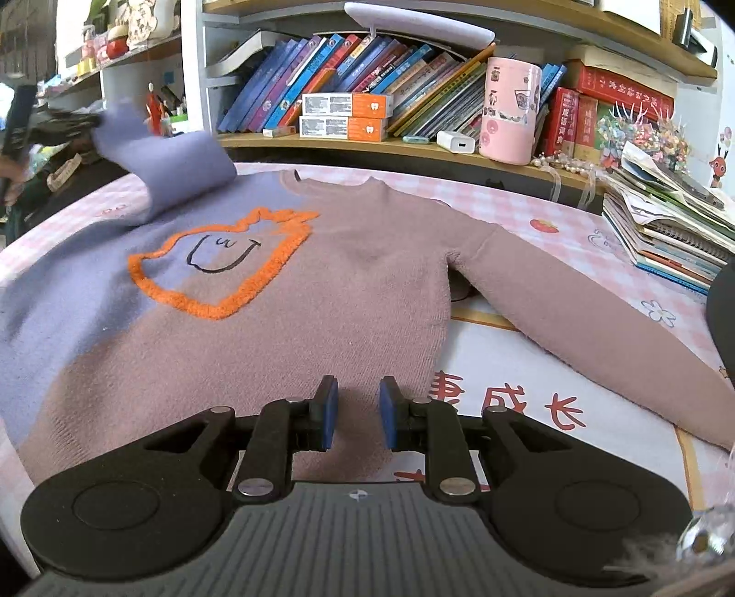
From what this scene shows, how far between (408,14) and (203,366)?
477 mm

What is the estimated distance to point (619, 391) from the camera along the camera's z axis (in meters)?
0.16

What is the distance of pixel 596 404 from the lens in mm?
158

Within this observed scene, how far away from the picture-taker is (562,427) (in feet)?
0.49

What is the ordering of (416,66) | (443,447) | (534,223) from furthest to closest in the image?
(416,66)
(534,223)
(443,447)

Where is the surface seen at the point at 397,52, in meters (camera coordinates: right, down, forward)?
(0.067, -0.416, 0.447)

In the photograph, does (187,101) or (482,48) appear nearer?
(482,48)

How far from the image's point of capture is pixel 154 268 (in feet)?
0.82

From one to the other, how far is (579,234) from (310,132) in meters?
0.44

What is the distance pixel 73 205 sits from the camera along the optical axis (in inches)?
18.32

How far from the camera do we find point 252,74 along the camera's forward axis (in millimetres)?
557

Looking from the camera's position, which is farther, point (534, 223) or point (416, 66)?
point (416, 66)

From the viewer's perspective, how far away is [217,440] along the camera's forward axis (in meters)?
0.07

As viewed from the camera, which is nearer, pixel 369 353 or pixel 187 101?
pixel 369 353

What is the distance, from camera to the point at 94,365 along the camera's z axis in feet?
0.49

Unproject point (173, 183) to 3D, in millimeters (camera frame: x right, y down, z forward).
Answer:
(-208, -139, 333)

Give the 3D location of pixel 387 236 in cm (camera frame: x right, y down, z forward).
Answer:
(2.4, -5.4, 26.2)

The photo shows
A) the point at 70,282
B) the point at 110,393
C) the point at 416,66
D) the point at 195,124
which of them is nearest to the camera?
the point at 110,393

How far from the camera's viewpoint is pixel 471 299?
230 mm

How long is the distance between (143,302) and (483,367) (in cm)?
23.0

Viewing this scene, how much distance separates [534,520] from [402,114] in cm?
59.2

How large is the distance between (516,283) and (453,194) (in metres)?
0.24

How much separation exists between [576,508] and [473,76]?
586 mm
